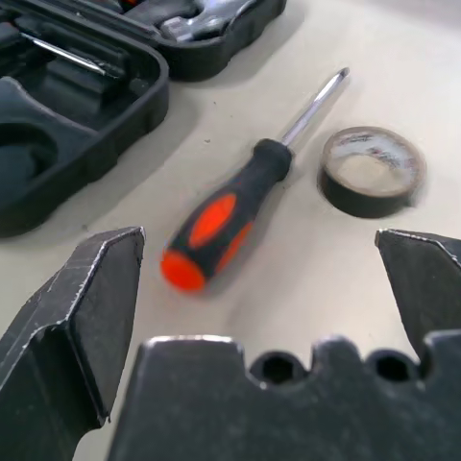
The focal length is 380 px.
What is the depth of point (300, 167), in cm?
20.9
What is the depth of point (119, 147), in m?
0.198
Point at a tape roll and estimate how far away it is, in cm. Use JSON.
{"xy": [372, 172], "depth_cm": 19.7}
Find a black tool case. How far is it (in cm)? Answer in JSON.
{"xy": [31, 125], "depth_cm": 19.1}
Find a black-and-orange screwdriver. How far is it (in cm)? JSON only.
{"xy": [207, 240], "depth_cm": 16.0}
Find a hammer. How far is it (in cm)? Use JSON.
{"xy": [216, 14], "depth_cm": 24.7}
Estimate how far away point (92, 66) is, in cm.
22.4
